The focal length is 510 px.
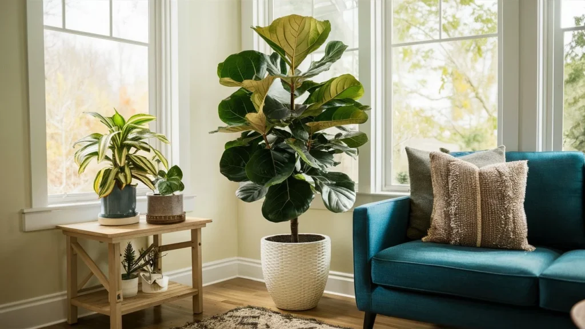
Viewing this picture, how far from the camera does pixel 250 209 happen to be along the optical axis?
386 cm

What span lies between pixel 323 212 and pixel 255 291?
2.34 feet

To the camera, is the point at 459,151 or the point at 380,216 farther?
the point at 459,151

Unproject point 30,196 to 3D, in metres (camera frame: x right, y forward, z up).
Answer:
(-1.40, 2.69, -0.17)

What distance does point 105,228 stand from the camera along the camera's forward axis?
8.66 ft

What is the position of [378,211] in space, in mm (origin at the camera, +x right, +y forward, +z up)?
(428, 2512, -234)

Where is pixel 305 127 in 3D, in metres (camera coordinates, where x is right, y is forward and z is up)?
(0.08, 2.85, 0.21)

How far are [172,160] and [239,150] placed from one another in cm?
73

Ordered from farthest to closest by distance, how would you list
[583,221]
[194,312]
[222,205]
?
1. [222,205]
2. [194,312]
3. [583,221]

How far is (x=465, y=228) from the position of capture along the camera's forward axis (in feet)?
8.00

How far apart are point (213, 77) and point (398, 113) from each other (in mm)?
1381

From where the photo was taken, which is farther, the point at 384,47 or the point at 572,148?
the point at 384,47

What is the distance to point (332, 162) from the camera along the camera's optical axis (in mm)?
2922

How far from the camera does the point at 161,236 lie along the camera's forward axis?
3.20 meters

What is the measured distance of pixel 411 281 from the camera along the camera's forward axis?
7.49ft

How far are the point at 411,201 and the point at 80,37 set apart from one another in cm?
217

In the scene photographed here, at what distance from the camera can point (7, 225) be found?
2613 millimetres

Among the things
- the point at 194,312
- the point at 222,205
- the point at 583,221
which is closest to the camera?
the point at 583,221

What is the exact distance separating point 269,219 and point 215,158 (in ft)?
3.85

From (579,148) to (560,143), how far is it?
0.33ft

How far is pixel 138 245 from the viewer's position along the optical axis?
3178mm

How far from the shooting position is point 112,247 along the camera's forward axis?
2.50 metres

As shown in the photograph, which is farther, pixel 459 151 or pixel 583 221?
pixel 459 151
